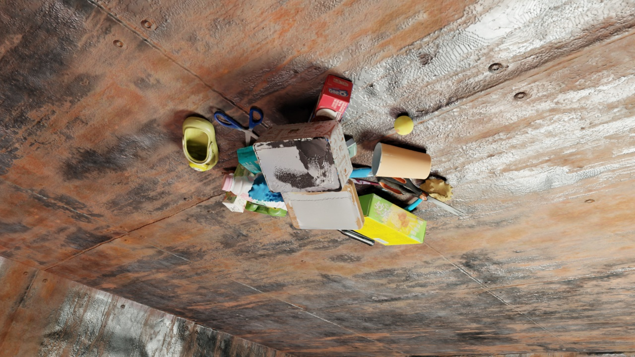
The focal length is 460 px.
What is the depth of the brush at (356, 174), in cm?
110.5
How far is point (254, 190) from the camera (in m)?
1.121
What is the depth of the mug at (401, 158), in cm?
104.7
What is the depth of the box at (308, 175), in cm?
97.5
